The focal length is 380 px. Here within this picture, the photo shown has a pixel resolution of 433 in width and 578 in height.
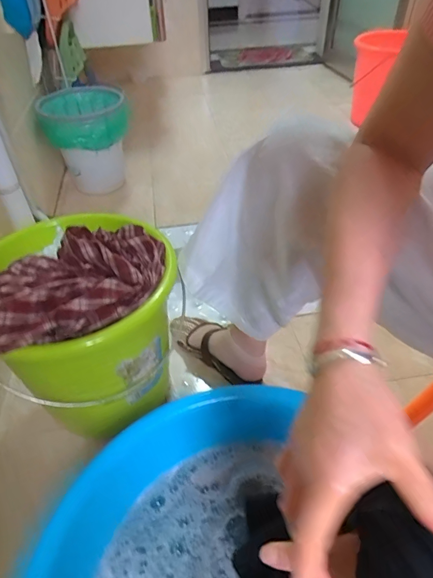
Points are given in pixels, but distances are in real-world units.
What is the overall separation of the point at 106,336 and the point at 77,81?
119.2 cm

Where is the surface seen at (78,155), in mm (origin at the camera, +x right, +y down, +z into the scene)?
(-422, -406, 1176)

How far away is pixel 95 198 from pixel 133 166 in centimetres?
20.0

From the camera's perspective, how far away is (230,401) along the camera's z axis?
570 millimetres

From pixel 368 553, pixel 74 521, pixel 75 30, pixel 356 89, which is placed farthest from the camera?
pixel 356 89

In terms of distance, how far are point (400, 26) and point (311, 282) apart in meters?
1.610

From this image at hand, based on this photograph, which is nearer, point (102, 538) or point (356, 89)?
point (102, 538)

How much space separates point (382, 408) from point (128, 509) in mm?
439

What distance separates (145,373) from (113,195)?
941mm

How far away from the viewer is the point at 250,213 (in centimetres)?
52.0

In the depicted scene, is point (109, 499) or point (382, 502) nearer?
point (382, 502)

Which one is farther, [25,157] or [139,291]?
[25,157]

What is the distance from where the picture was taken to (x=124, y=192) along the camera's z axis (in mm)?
1411

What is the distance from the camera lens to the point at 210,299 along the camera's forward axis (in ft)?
2.036

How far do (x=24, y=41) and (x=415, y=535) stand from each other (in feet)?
3.654

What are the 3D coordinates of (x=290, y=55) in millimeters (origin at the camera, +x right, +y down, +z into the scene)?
(462, -1445, 2410)

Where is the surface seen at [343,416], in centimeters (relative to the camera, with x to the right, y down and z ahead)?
(8.5, 8.5, 25.5)

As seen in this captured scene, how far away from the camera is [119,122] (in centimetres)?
123.2

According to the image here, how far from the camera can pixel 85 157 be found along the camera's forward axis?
1.193m

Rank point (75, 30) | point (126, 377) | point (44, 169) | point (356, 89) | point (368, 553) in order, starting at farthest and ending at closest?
point (356, 89) > point (75, 30) > point (44, 169) > point (126, 377) > point (368, 553)

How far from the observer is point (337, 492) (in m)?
0.241

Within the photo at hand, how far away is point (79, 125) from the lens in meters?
1.115

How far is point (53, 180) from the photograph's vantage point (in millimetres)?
1280
